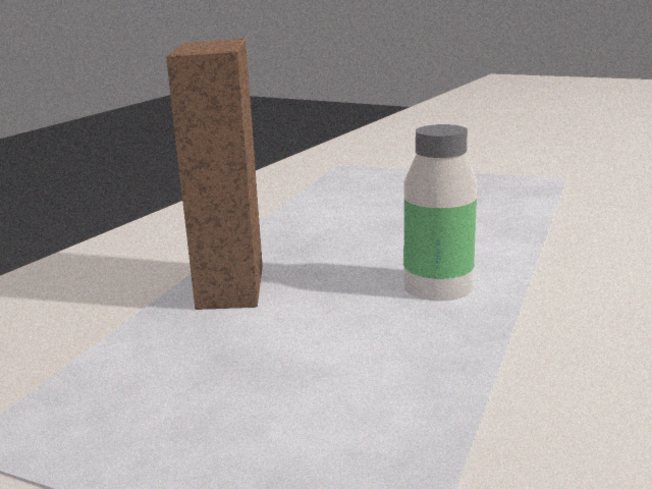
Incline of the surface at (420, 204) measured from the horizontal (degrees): 89
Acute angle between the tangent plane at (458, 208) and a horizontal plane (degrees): 89
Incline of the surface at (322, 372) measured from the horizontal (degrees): 0
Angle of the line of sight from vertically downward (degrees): 68
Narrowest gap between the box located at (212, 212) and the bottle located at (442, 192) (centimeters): 9.4
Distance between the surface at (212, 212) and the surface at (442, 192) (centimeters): 13.6
